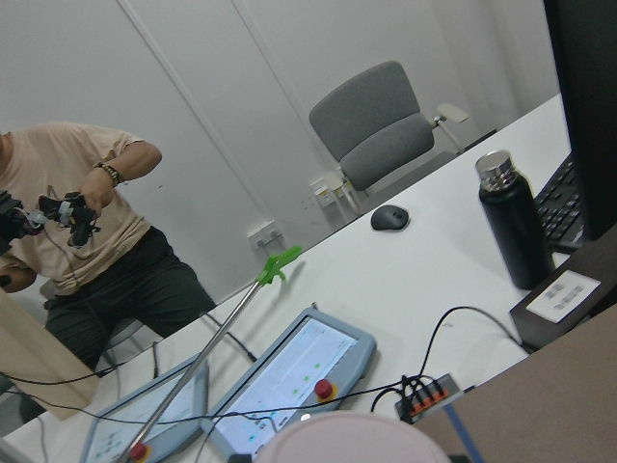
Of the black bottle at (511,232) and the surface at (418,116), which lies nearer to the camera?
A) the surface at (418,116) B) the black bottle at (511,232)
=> B
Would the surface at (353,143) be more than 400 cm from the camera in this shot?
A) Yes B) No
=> B
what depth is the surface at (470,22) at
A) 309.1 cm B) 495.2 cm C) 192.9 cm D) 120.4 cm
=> C
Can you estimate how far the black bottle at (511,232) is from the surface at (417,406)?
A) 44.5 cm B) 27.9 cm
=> B
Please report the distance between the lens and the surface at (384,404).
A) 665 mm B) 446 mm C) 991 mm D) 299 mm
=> A
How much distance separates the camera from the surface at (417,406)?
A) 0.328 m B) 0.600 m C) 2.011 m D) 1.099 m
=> B
